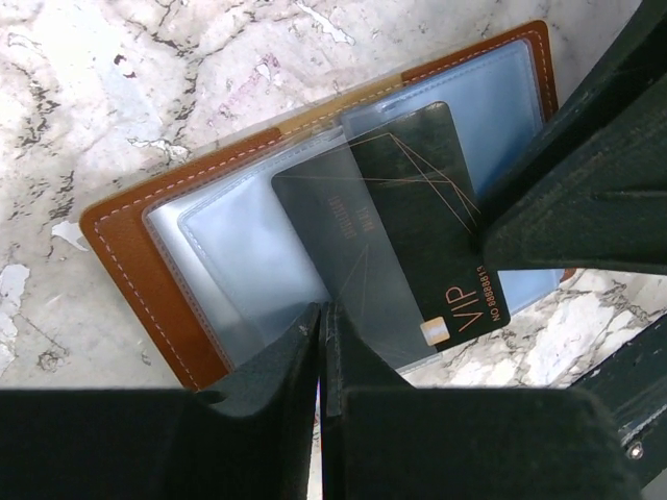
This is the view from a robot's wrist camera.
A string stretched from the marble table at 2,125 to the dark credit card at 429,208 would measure 11.3 cm.
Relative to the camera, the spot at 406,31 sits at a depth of 14.0 cm.
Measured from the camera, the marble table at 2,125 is 10.9 cm away.
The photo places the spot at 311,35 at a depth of 13.0 cm.
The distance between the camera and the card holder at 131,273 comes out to 12.3 cm.
